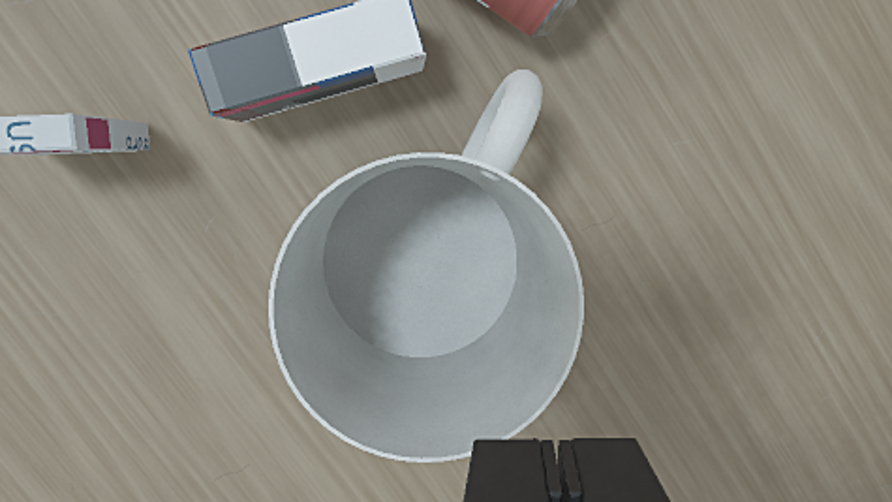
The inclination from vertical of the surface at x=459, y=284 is 90 degrees.
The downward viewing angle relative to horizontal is 83 degrees.
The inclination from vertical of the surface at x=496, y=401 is 2 degrees.
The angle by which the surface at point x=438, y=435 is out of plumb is 2 degrees.
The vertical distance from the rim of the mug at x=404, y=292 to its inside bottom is 8.8 centimetres.
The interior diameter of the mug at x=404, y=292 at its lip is 7.3 centimetres.
